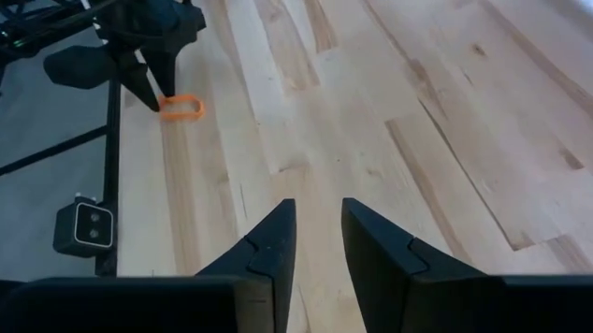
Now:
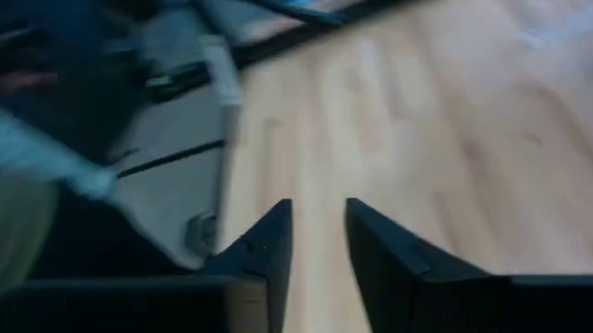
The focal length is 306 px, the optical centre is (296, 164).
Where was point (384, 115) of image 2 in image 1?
[334, 47]
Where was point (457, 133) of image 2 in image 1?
[420, 60]
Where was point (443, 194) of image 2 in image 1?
[415, 127]
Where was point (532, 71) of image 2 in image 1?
out of view
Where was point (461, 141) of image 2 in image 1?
[426, 68]
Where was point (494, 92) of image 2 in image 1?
[453, 15]
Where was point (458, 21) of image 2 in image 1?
out of view
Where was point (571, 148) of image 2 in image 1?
[541, 65]
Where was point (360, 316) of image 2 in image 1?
[336, 284]
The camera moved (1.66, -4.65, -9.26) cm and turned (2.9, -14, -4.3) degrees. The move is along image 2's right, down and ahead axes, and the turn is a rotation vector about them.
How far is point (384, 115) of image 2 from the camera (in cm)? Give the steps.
Same point in image 1: (334, 47)
Lens distortion: small
Without the rotation = (334, 47) rotated by (-2.9, 14, 4.3) degrees = (421, 64)
Parallax in y = 64 − 115 = -51 px
Pixels from centre = 64 − 164 = -100 px
Depth = (focal length × move down − pixels from centre × move ahead) ÷ parallax = (306 × (-4.65) − (-100) × (-9.26)) ÷ (-51) = (-1422.9 − 926) ÷ (-51) = -2348.9 ÷ (-51) = 46.1 cm
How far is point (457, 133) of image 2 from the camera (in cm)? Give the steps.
Same point in image 1: (420, 60)
Lens distortion: small
Without the rotation = (420, 60) rotated by (-2.9, 14, 4.3) degrees = (524, 77)
Parallax in x = 524 − 457 = 67 px
Pixels from centre = 524 − 296 = 228 px
Depth = (focal length × move right − pixels from centre × move ahead) ÷ parallax = (306 × 1.66 − 228 × (-9.26)) ÷ 67 = (507.96 − (-2111.28)) ÷ 67 = 2619.24 ÷ 67 = 39.1 cm
